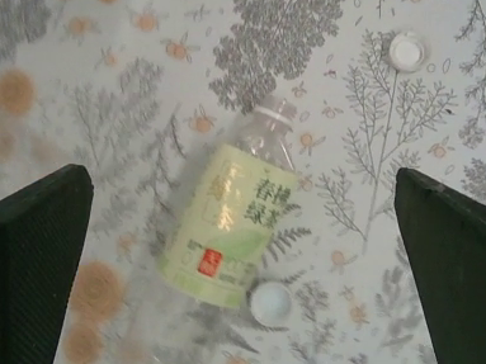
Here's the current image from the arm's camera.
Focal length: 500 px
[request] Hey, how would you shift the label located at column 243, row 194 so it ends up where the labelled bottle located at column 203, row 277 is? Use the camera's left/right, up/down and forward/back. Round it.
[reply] 0.03 metres to the left, then 0.05 metres down, then 0.01 metres back
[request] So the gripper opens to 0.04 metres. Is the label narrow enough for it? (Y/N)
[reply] N
